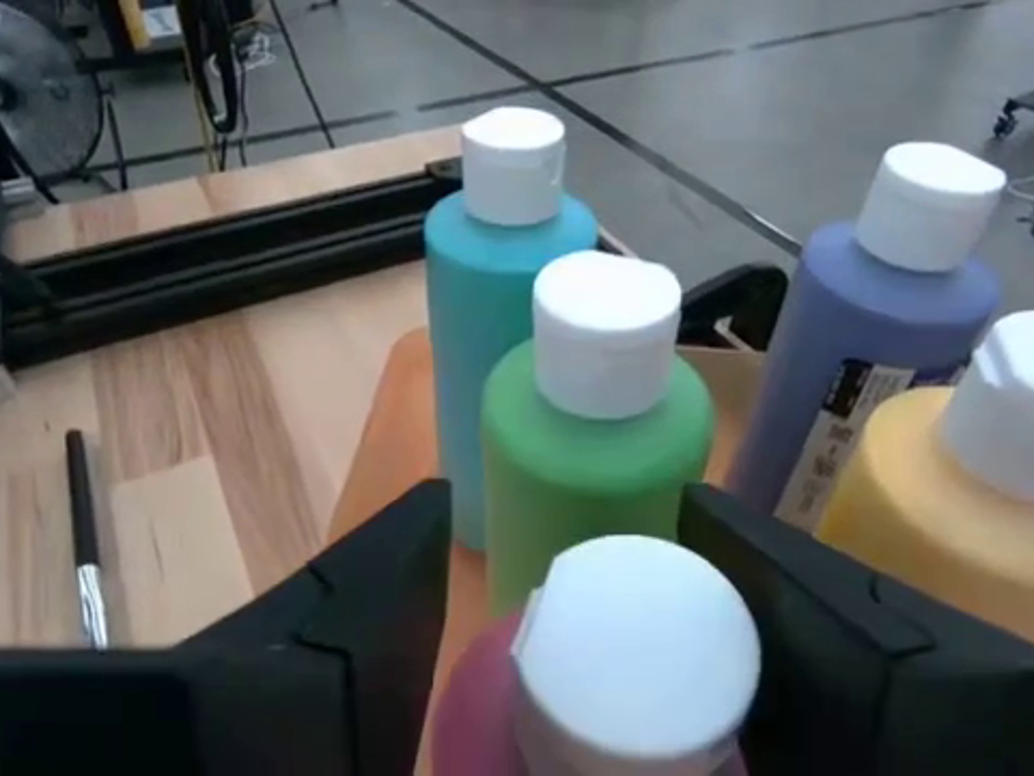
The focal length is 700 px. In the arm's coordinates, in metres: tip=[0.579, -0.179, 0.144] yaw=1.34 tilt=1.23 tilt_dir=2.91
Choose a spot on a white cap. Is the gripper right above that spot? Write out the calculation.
White cap: pixel (632, 634)
Where the gripper would land: below the image
Error right in the image ≈ 0.005 m
Error up in the image ≈ -0.029 m (as if seen from straight overhead; perspective puts the point's pixel above the landing spot)
Image right, in the arm's axes = (cos(yaw), sin(yaw)) = (cos(1.34), sin(1.34)) = (0.229, 0.973)
Image up, in the arm's axes = (-sin(yaw), cos(yaw)) = (-0.973, 0.229)
Move = error right * image right + error up * image up = 0.005 * (0.229, 0.973) + (-0.029) * (-0.973, 0.229) = (0.029, -0.002) m
Target = tip + move = (0.579, -0.179) + (0.029, -0.002) = (0.608, -0.181) m
Distance to move = sqrt(0.029^2 + (-0.002)^2) = 0.029 m
Lined up (within 0.02 m)? 0.029 >= 0.02, so no
